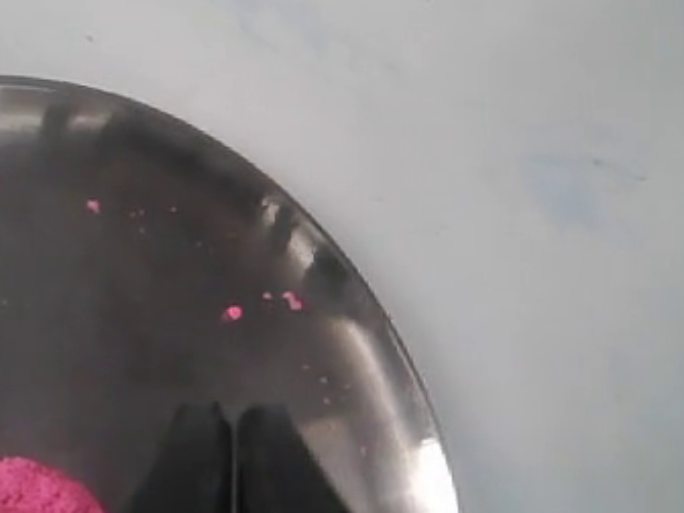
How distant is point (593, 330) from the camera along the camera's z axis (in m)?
0.469

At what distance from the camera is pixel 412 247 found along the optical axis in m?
0.400

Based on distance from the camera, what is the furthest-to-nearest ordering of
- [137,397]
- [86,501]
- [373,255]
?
[373,255] → [137,397] → [86,501]

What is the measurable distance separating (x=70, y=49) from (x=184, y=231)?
0.069 m

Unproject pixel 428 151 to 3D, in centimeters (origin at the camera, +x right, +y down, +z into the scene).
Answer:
(3.6, -4.5, 43.0)

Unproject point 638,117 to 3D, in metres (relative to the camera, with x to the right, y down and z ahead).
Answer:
(0.162, -0.078, 0.578)

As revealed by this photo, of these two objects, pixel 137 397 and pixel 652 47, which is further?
pixel 652 47

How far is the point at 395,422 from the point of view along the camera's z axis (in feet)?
1.124

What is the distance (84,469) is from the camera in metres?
0.267

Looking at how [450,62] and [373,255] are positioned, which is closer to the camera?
[373,255]

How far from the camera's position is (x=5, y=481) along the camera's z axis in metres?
0.217

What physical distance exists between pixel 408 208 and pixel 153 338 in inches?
5.66

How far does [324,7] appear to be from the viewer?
0.416m

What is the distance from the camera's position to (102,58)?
32.2 centimetres

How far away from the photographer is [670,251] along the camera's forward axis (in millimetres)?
549

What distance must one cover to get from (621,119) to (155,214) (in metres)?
0.333

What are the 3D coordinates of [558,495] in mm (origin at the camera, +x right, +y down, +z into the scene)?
(83, 92, 408)

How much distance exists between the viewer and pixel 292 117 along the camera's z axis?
0.377 m

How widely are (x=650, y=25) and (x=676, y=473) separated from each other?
28.7 cm

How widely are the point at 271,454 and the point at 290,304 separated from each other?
0.236 m

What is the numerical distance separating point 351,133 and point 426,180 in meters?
0.042

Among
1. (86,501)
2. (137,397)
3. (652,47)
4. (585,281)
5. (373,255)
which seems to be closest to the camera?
(86,501)

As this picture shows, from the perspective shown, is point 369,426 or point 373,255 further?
point 373,255
